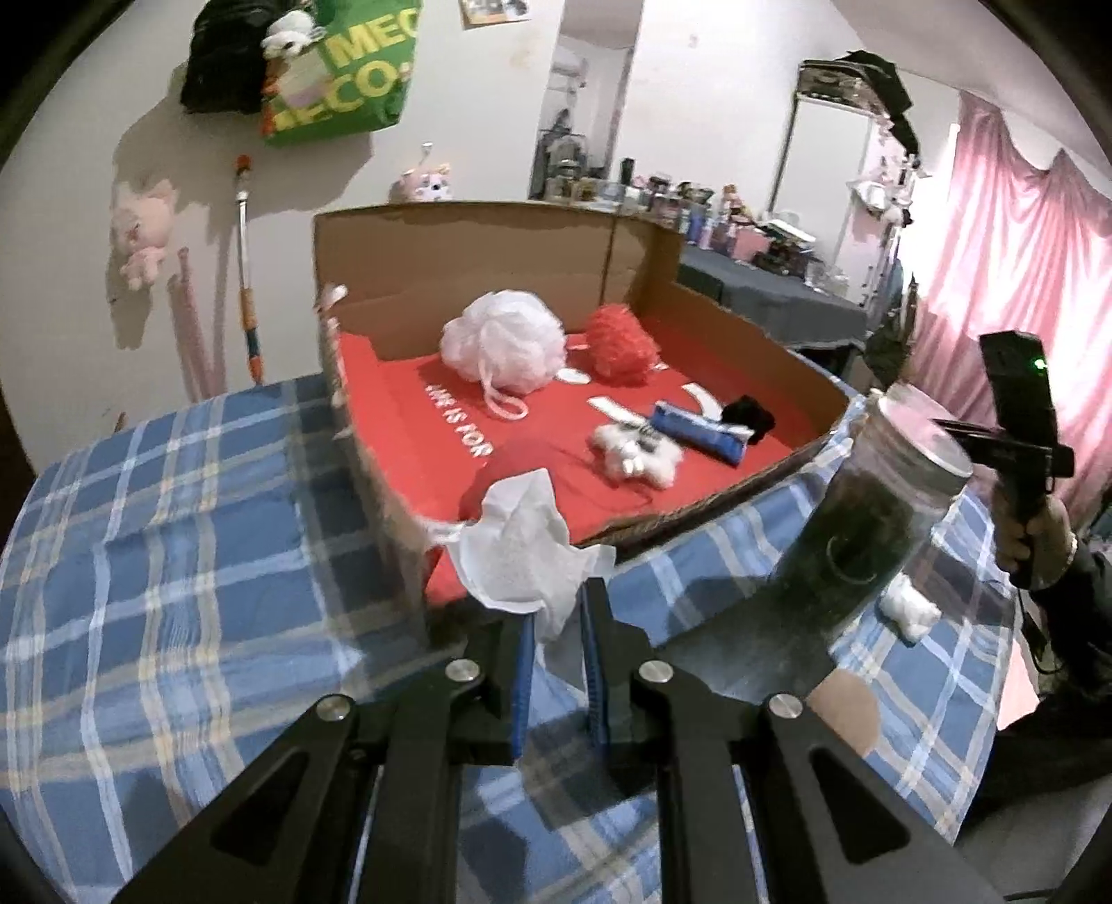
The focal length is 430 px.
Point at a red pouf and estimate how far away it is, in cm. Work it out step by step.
Position in the image: (618, 343)
Endpoints: (590, 315), (643, 384)
Apparent span = sqrt((643 - 590)**2 + (384 - 315)**2) = 87 px
Physical span ~ 7.8 cm
Depth = focal length * physical span / apparent span = 430 * 7.8 / 87 = 38.6 cm
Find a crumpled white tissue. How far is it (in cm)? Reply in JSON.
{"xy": [522, 549], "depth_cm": 11.8}
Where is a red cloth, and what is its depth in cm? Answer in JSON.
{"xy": [416, 416], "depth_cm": 28.2}
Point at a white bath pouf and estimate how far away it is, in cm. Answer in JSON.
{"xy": [503, 341], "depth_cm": 28.9}
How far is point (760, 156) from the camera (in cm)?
134.4
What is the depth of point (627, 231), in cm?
38.0
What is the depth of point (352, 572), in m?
0.18
